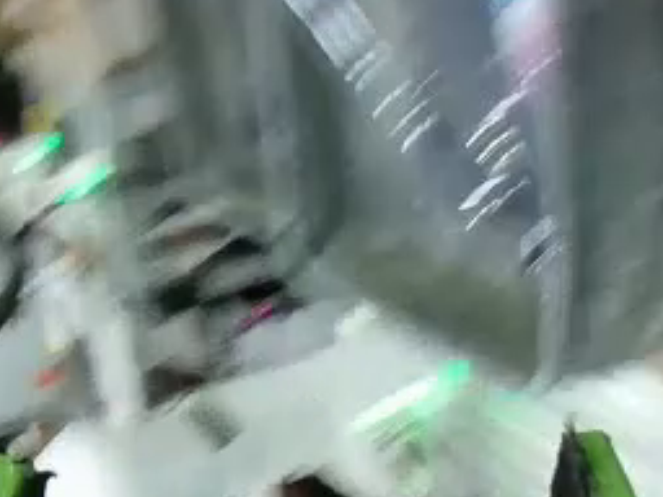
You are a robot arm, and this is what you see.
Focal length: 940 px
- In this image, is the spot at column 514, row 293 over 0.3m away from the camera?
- Yes
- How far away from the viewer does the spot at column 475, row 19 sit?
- 50.4cm
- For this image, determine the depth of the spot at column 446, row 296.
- 48.1cm
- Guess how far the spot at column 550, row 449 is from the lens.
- 80.8cm
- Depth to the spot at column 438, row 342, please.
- 41.6cm
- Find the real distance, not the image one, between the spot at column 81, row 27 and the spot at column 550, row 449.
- 167.1cm
